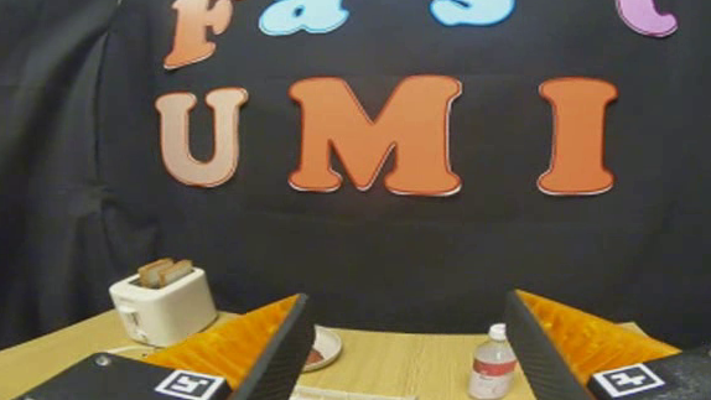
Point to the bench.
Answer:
(447,393)

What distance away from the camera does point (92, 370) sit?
0.075 metres

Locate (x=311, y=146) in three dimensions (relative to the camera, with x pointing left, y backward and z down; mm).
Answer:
(99, -888, -133)

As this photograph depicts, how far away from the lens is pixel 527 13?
732mm

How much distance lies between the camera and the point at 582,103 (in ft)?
2.363

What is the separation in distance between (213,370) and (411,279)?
2.590ft

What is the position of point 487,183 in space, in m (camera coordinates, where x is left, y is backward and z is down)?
(-0.267, -0.794, -0.035)

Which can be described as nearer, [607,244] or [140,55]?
[607,244]

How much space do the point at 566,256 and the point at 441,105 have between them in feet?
1.485

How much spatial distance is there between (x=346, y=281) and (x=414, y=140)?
1.269 ft

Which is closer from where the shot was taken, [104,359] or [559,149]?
[104,359]

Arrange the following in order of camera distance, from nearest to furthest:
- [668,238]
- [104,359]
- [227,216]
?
[104,359] → [668,238] → [227,216]

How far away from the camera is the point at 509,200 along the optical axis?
785 mm

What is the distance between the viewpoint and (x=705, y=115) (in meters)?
0.645

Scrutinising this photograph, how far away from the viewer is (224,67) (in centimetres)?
94.2

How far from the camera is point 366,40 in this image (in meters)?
0.835

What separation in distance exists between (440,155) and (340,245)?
0.314 meters

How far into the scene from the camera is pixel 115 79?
39.91 inches
